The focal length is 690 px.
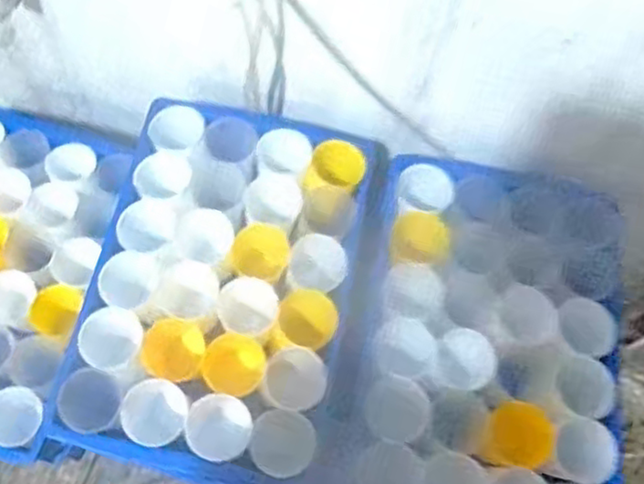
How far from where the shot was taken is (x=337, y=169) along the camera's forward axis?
31.54 inches

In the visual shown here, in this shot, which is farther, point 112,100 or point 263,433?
point 112,100

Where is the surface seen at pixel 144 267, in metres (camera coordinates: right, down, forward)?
(-0.192, 0.027, 0.739)

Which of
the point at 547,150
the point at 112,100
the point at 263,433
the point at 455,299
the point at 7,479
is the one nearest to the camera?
the point at 263,433

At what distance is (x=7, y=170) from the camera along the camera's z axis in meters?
0.865

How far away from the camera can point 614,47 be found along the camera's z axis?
0.694 meters

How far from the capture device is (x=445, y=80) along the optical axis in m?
0.778

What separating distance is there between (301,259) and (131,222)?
191 mm

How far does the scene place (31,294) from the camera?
0.797 meters

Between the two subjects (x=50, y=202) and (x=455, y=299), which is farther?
(x=50, y=202)

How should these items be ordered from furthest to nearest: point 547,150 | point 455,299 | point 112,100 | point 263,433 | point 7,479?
1. point 7,479
2. point 112,100
3. point 547,150
4. point 455,299
5. point 263,433

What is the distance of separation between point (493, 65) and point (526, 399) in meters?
0.354

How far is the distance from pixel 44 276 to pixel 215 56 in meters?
0.346

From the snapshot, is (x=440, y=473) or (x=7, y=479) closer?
(x=440, y=473)

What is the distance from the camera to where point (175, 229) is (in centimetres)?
75.8

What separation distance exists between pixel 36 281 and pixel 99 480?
457 mm

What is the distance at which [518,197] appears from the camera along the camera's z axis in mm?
800

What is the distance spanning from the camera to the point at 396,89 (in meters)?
0.810

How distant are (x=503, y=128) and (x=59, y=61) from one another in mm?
617

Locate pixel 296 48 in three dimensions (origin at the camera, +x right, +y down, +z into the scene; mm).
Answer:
(-31, -228, 813)

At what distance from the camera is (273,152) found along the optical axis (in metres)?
0.808

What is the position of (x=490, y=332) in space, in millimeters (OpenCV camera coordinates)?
(177, 95, 732)

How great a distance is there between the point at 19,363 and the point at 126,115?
1.304ft
